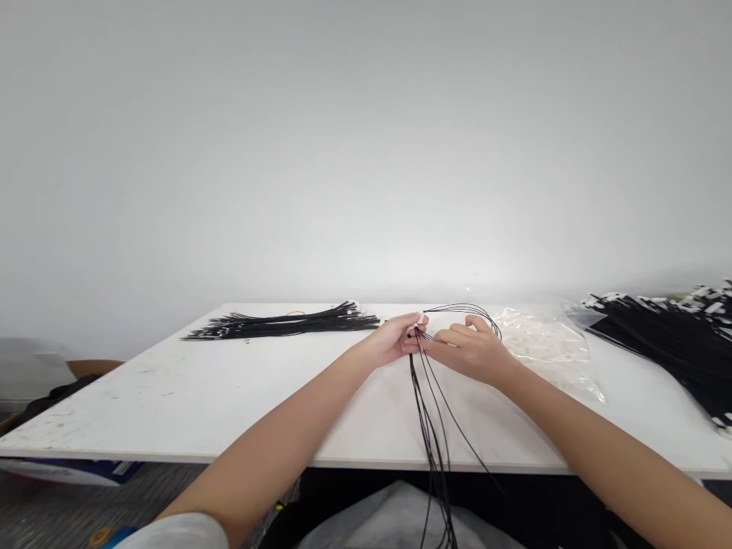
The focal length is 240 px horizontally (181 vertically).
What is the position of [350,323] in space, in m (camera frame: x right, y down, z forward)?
(-0.031, 0.142, 0.536)

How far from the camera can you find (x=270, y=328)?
548mm

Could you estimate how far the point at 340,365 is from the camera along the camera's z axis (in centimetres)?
33.0

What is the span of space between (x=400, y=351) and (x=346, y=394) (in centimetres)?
10.3

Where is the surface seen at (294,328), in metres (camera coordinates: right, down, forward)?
(-0.148, 0.153, 0.541)

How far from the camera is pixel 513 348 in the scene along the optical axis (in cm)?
37.2

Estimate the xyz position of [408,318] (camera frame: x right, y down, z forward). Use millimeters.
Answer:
(66, 90, 366)

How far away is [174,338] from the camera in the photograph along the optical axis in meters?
0.559

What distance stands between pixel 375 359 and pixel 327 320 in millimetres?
242

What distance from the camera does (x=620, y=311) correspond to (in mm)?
425

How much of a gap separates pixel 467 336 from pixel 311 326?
352mm

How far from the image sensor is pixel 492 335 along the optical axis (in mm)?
298

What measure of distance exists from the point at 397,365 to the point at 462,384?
11.5 centimetres

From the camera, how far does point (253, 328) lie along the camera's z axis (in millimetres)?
552

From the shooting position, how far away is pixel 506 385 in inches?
10.44

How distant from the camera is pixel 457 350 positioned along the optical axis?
28.5 centimetres
